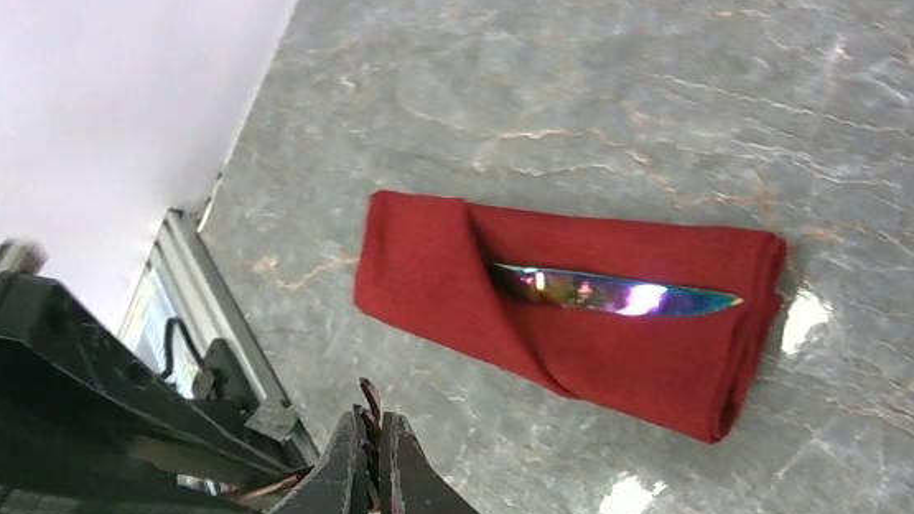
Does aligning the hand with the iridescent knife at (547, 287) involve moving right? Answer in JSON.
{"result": true}
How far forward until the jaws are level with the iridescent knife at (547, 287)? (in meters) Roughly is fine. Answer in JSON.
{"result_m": 0.16}
